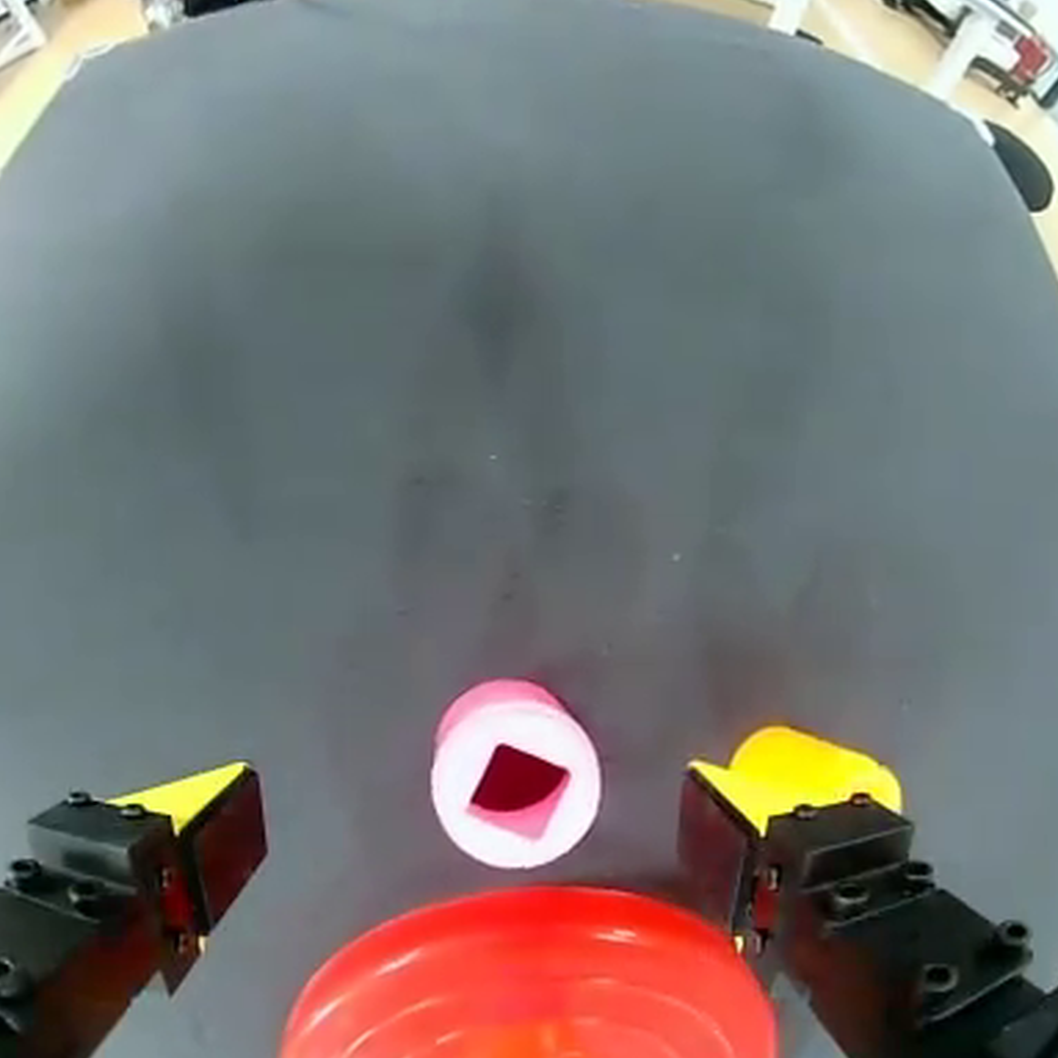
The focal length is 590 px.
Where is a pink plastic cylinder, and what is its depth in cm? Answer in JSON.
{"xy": [515, 766], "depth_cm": 11.3}
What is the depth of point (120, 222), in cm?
18.9
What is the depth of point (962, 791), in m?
0.156
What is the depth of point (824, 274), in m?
0.184
